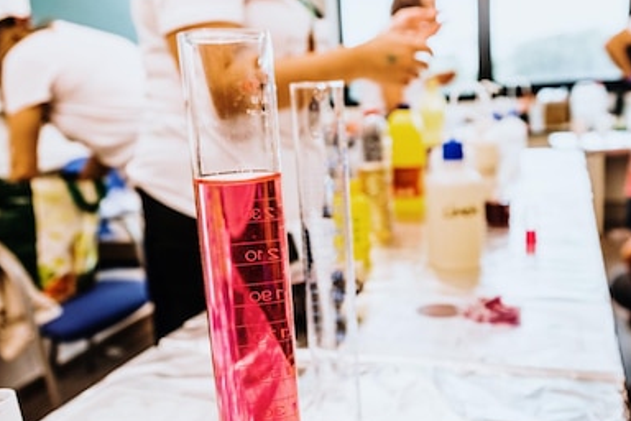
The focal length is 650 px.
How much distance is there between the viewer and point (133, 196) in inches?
97.3

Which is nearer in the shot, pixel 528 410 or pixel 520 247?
pixel 528 410

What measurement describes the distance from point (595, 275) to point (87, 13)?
2040mm

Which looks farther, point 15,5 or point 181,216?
point 15,5

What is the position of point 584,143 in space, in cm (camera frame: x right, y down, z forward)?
(133, -33, 318)

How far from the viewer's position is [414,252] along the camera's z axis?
124cm

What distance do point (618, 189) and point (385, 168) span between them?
8.71 ft

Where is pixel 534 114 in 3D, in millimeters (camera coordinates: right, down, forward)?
(1204, -526, 3541)

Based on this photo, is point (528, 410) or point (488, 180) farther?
point (488, 180)

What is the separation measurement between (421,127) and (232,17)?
766 mm

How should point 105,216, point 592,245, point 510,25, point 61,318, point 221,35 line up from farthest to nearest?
point 510,25
point 105,216
point 61,318
point 592,245
point 221,35

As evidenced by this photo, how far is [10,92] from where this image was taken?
206cm

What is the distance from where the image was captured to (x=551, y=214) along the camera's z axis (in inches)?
57.0

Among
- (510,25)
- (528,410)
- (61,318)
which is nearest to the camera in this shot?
(528,410)

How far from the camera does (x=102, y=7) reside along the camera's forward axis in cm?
249

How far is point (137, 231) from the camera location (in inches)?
97.5

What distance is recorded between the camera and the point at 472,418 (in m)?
0.64

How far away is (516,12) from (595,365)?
3510mm

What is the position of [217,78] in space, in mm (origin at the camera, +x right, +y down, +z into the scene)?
(-56, -76, 382)

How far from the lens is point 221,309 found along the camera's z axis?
1.25ft

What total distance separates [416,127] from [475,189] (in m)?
0.47

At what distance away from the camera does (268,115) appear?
1.30 feet

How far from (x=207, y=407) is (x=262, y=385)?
0.34 m
